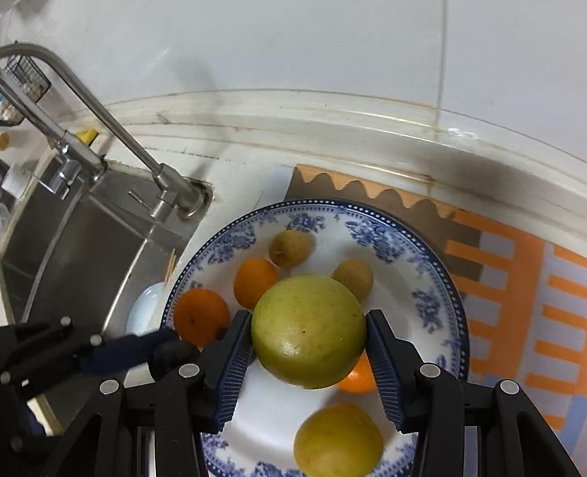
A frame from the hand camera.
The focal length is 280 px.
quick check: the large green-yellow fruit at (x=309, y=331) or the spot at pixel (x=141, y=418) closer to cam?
spot at pixel (x=141, y=418)
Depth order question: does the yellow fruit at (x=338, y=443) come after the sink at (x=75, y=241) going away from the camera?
No
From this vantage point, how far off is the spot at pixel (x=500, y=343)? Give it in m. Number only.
0.139
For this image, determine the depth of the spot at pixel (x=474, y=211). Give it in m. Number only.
0.179
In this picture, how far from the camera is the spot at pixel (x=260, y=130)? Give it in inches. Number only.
9.9
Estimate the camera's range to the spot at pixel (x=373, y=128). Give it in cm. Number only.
18.9
